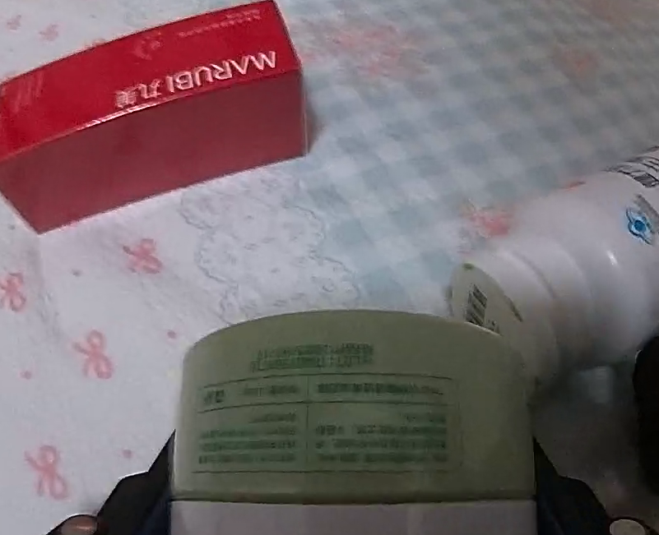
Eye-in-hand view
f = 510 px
the pale blue checked cloth at (438, 43) depth estimate: 191 mm
true distance the pale blue checked cloth at (438, 43) to point (413, 292): 118 mm
point (643, 186)/the red Marubi box at (146, 114) closer to camera: Point (643, 186)
sensor-to-point (299, 502) distance: 67 mm
